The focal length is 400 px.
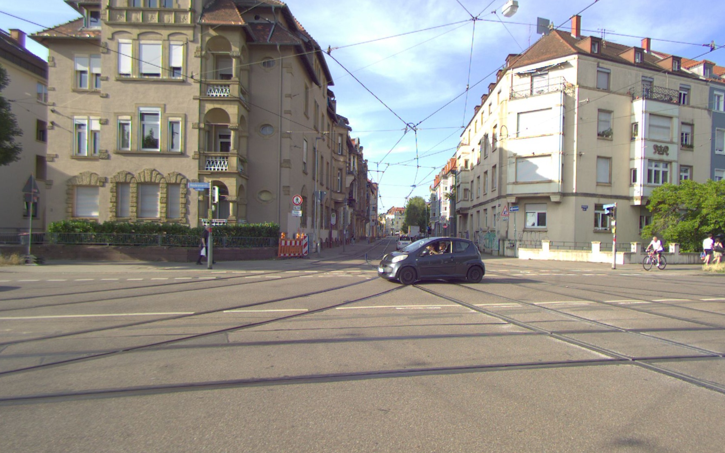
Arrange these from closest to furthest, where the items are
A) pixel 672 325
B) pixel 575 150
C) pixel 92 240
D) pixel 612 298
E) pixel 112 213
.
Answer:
pixel 672 325 → pixel 612 298 → pixel 92 240 → pixel 112 213 → pixel 575 150

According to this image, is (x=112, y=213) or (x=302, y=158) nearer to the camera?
(x=112, y=213)

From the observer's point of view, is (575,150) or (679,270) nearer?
(679,270)

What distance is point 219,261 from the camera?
55.7 feet

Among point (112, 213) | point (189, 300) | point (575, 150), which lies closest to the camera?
point (189, 300)

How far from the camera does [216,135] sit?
2499 centimetres

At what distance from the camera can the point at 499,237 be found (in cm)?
3156

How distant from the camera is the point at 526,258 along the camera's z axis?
80.1 feet

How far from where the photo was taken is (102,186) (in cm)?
2283

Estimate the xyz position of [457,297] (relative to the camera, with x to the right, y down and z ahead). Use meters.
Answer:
(2.20, 1.57, 9.22)

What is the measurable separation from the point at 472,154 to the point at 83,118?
33.8m

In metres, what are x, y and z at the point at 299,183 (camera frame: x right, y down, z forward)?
(-4.38, -2.91, 28.18)

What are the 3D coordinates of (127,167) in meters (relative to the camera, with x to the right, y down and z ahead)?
(-13.09, -3.18, 22.78)

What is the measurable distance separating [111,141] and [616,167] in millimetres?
34006

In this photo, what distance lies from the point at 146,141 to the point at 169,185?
540 centimetres

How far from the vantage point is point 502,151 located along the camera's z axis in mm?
31921

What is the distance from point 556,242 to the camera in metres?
29.4

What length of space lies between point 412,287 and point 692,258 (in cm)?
2490

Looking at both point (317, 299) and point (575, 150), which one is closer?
point (317, 299)

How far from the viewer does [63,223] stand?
1930cm

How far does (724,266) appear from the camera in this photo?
19445 mm

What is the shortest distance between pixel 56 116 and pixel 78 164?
306 centimetres

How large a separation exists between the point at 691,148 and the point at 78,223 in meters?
43.1
